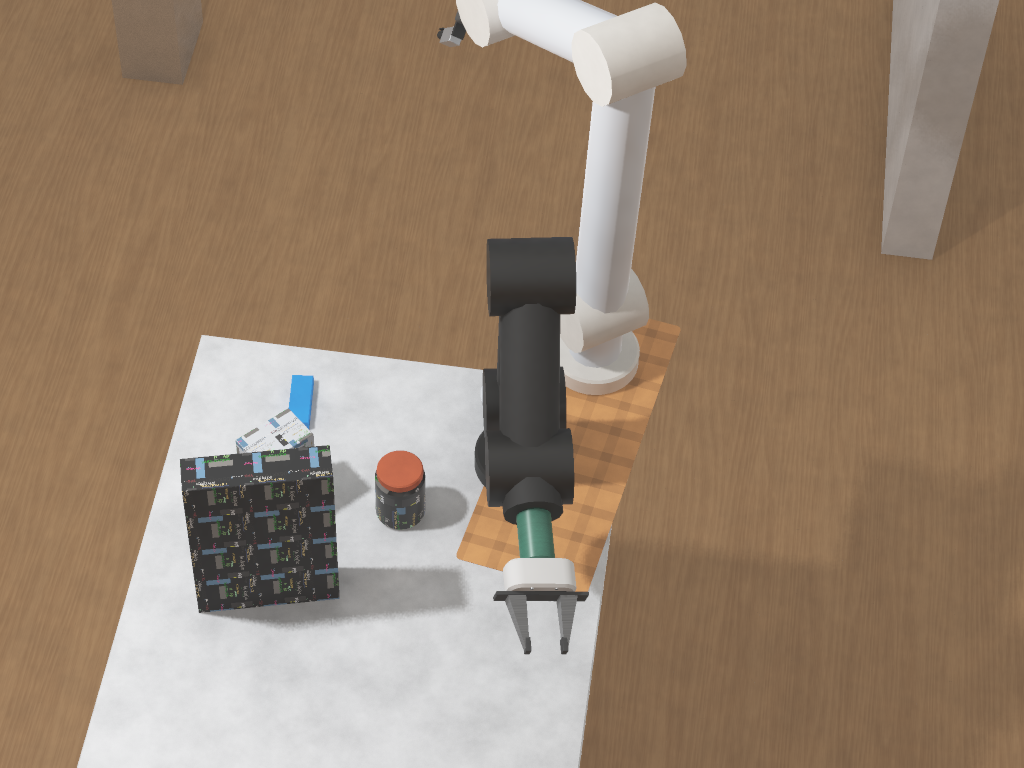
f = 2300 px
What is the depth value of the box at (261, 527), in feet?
10.3

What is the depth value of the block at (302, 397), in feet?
11.5

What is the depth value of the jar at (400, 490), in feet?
10.9

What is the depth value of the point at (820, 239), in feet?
16.4

